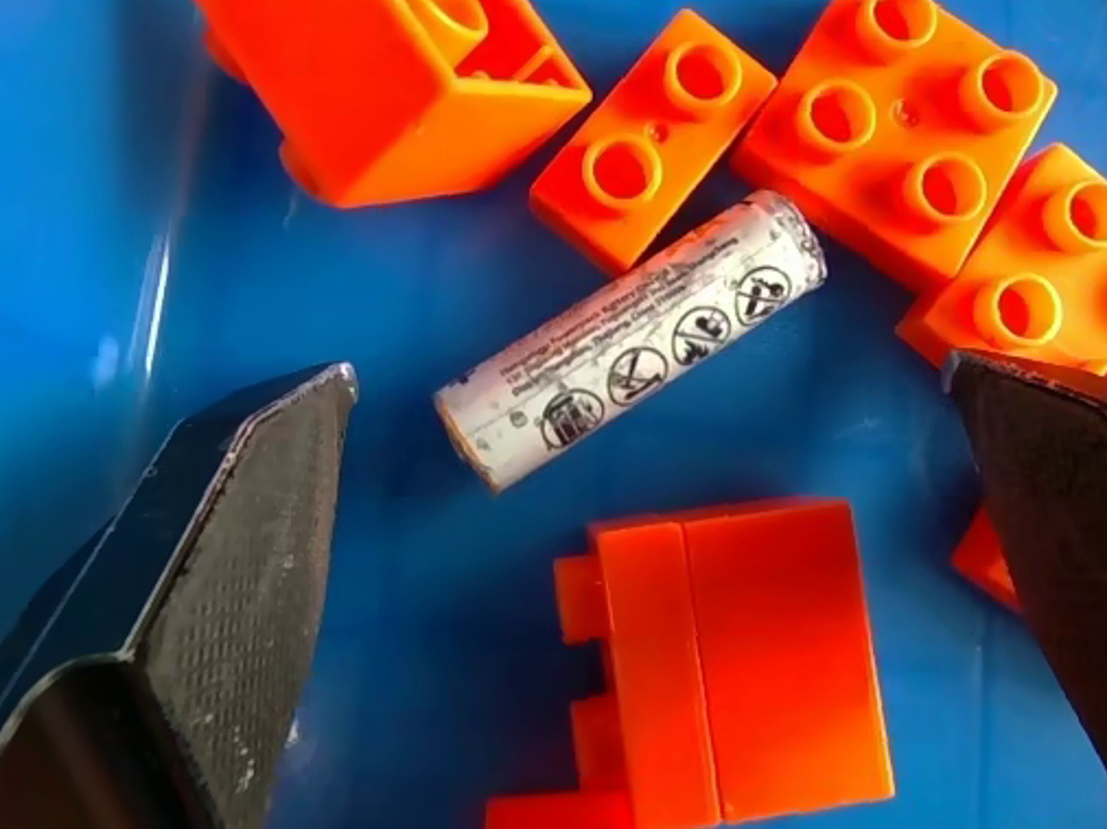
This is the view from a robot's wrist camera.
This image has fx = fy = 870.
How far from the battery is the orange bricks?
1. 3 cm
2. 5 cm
2
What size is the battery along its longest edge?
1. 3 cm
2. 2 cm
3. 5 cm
3
